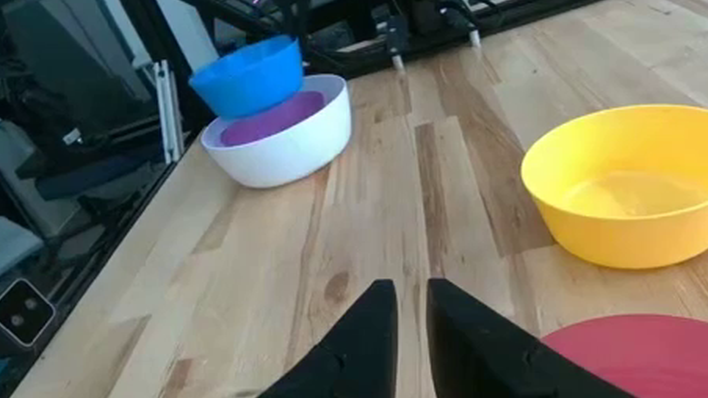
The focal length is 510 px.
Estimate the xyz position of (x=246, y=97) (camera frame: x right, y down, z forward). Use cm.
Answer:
(-10.1, -9.6, 49.1)

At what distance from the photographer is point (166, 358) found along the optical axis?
13.85 inches

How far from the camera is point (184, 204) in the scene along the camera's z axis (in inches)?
21.98

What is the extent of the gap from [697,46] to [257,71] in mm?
410

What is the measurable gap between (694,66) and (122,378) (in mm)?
523

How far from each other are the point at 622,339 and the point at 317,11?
97.0 centimetres

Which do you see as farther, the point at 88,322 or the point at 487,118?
the point at 487,118

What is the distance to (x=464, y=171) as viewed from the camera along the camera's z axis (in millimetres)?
421

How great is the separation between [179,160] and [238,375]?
0.447 metres

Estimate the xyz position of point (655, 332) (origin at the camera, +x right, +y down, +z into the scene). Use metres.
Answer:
(0.119, 0.053, 0.194)

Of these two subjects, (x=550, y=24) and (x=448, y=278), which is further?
(x=550, y=24)

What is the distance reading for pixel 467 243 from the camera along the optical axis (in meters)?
0.345

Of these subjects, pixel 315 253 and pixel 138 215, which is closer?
pixel 315 253

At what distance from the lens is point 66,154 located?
834 millimetres

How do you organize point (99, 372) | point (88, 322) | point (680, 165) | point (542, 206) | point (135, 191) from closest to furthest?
point (542, 206)
point (680, 165)
point (99, 372)
point (88, 322)
point (135, 191)

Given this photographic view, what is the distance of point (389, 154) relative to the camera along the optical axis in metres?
0.495

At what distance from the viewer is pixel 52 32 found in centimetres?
224.6

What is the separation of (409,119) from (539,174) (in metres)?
0.242

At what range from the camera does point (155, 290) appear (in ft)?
1.416

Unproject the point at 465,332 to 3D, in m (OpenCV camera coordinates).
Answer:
(0.017, 0.021, 0.078)

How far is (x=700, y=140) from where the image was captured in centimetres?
29.5

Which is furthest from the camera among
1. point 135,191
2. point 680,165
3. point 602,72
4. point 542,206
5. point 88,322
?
point 135,191

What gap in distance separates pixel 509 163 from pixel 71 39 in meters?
2.437
